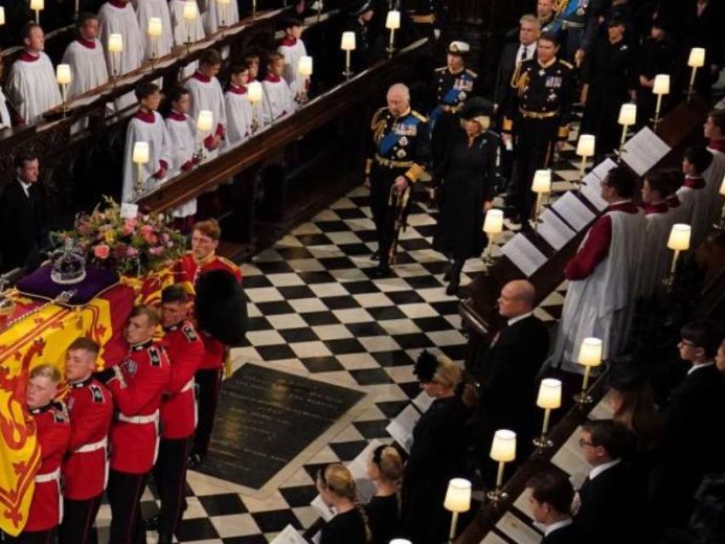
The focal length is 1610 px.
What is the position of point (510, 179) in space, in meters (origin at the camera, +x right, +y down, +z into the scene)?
(1.60, -1.00, 17.43)

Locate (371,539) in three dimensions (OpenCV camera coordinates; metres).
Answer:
(0.05, 1.52, 9.15)

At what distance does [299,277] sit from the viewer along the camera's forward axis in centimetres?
1540

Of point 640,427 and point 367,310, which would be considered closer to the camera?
point 640,427

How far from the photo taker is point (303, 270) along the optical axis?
15.6m

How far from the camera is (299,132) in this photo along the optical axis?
15.9 meters

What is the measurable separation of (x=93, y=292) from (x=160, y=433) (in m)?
1.19

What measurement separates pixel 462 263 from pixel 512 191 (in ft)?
6.91

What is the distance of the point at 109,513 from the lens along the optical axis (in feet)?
36.9

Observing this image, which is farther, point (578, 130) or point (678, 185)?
point (578, 130)

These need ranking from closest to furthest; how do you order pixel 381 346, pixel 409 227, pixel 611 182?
pixel 611 182 < pixel 381 346 < pixel 409 227

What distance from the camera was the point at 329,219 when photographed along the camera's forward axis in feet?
55.7

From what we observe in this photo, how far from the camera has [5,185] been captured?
13252 millimetres

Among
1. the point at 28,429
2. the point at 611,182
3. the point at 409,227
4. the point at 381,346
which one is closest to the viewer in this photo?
the point at 28,429

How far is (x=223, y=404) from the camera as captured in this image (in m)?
12.9

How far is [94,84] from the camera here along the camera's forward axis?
1643cm

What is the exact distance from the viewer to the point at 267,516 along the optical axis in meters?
11.4

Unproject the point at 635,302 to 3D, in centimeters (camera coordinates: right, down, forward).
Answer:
(207, 23, 1223)

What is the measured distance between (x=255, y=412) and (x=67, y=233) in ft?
10.0

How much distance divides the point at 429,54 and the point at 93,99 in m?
4.98

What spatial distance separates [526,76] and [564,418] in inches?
245

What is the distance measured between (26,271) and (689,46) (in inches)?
339

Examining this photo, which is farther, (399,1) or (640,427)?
(399,1)
